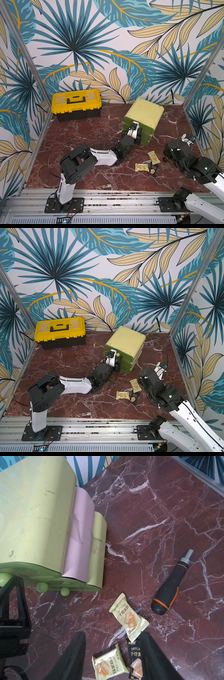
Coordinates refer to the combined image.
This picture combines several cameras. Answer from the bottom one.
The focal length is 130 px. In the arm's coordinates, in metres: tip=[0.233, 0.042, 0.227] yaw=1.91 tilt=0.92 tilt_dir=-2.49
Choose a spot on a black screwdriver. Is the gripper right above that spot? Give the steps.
Black screwdriver: pixel (168, 589)
Spot straight below the gripper: (149, 628)
Gap right in the picture: about 0.049 m
Gap up in the picture: about 0.070 m
Picture right, in the arm's axes = (cos(yaw), sin(yaw)) = (cos(1.91), sin(1.91)) = (-0.333, 0.943)
Picture up, in the arm's axes = (-sin(yaw), cos(yaw)) = (-0.943, -0.333)
Move = gap right * picture right + gap up * picture up = 0.049 * (-0.333, 0.943) + 0.070 * (-0.943, -0.333) = (-0.082, 0.023) m
Target = tip + move = (0.233, 0.042) + (-0.082, 0.023) = (0.151, 0.065) m
Length of the move = sqrt((-0.082)^2 + 0.023^2) = 0.085 m
Lined up (within 0.02 m)? 0.085 >= 0.02, so no
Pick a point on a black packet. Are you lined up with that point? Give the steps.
Black packet: pixel (135, 661)
Spot straight below the gripper: (149, 628)
Gap right in the picture: about -0.032 m
Gap up in the picture: about -0.058 m
Picture right, in the arm's axes = (cos(yaw), sin(yaw)) = (cos(1.91), sin(1.91)) = (-0.333, 0.943)
Picture up, in the arm's axes = (-sin(yaw), cos(yaw)) = (-0.943, -0.333)
Move = gap right * picture right + gap up * picture up = -0.032 * (-0.333, 0.943) + (-0.058) * (-0.943, -0.333) = (0.065, -0.011) m
Target = tip + move = (0.233, 0.042) + (0.065, -0.011) = (0.298, 0.031) m
Length of the move = sqrt(0.065^2 + (-0.011)^2) = 0.066 m
Lined up (within 0.02 m)? 0.066 >= 0.02, so no
